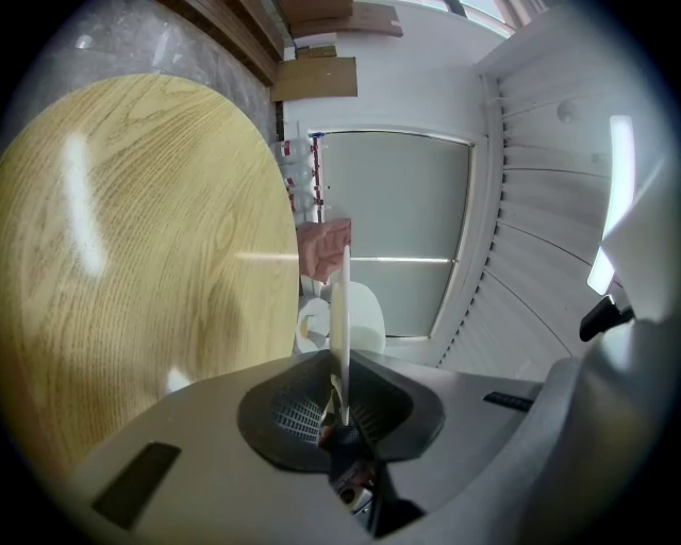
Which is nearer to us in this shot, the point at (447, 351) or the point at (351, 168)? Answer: The point at (351, 168).
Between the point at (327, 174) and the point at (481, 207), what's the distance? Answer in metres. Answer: 2.06 meters.
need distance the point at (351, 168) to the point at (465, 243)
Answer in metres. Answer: 1.89 meters.
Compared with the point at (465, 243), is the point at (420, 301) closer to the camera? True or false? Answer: False.
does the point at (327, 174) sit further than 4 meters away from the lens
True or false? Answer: False.
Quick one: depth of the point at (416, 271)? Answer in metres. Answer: 2.29 meters.
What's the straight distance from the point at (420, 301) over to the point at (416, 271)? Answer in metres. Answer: 0.59 meters.
